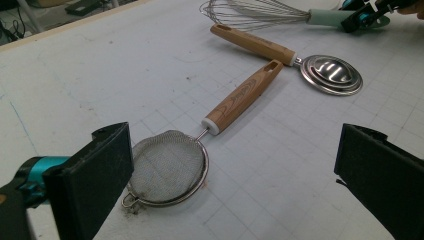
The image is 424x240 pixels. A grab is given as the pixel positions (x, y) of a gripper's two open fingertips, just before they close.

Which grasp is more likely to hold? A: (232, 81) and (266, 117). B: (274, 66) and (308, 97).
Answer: A

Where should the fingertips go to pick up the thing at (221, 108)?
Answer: [[231, 89], [263, 106]]

